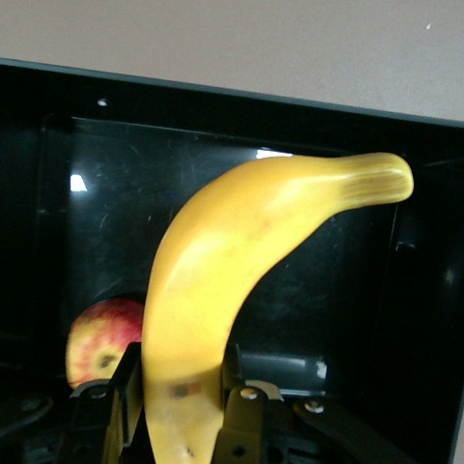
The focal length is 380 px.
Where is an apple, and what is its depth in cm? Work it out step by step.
Location: (100, 340)
Opposite edges: (67, 380), (131, 300)
Span in the image = sqrt((131 - 67)^2 + (380 - 300)^2) = 102 px
True span: about 7.2 cm
Depth = focal length * true span / span in the image = 380 * 7.2 / 102 = 26.8 cm
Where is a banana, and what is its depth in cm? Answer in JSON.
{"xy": [232, 251], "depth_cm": 12.3}
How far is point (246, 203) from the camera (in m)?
0.122
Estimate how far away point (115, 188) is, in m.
0.307
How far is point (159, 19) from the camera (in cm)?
29.2
